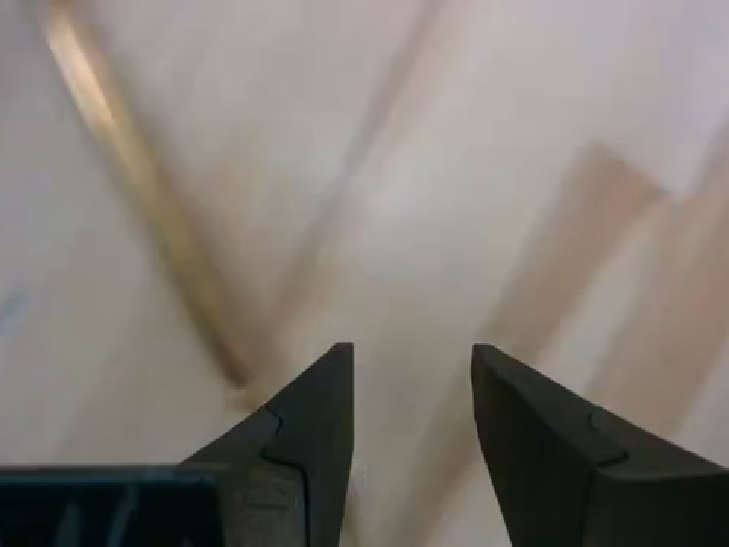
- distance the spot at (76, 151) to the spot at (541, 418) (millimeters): 106
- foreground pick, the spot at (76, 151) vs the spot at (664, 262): spot at (76, 151)
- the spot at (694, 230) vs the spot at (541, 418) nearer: spot at (541, 418)
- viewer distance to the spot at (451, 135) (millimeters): 129
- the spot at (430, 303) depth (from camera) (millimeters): 134
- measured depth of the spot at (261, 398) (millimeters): 126
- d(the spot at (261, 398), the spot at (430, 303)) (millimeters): 51
